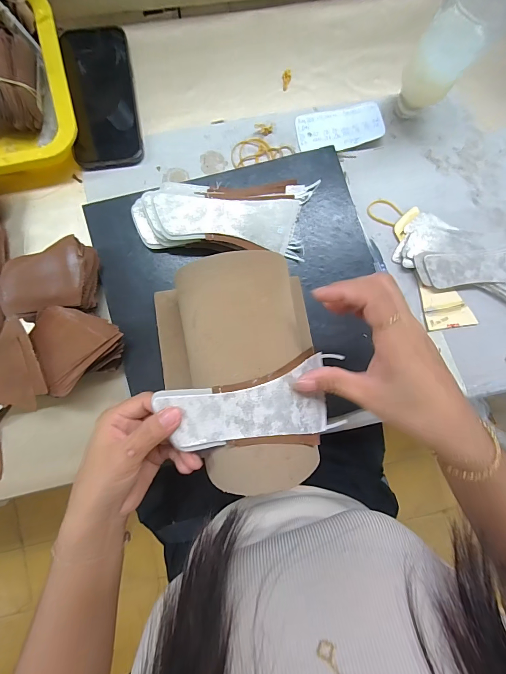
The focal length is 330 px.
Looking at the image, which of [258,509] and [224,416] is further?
[258,509]

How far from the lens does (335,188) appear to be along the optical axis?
38.7cm

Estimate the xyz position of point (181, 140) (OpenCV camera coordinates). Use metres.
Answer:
(-0.087, -0.239, 0.403)

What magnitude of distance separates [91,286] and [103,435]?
0.557 feet

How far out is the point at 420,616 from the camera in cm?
18.8

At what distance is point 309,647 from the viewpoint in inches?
7.31

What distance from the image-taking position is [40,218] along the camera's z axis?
1.290ft

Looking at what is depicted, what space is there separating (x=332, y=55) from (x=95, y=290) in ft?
1.34

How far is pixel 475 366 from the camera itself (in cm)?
40.9

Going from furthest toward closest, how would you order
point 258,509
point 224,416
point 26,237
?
point 26,237, point 258,509, point 224,416

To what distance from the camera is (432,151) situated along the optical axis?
418 millimetres

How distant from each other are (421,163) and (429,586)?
0.44 metres

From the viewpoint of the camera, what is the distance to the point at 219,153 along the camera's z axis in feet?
1.32

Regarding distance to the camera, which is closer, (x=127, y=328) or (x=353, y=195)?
(x=127, y=328)

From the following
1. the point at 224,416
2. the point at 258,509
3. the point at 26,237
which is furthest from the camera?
the point at 26,237

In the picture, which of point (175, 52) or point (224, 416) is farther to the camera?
point (175, 52)

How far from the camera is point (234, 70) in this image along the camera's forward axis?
413mm

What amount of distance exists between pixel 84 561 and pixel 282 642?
16.9cm

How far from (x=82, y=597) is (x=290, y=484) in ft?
0.64

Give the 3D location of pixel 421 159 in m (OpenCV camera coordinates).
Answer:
(0.211, -0.223, 0.417)

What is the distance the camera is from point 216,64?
41.4 cm

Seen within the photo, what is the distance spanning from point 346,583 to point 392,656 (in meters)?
0.04

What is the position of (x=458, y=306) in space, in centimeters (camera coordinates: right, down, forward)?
(25.3, -3.7, 40.9)
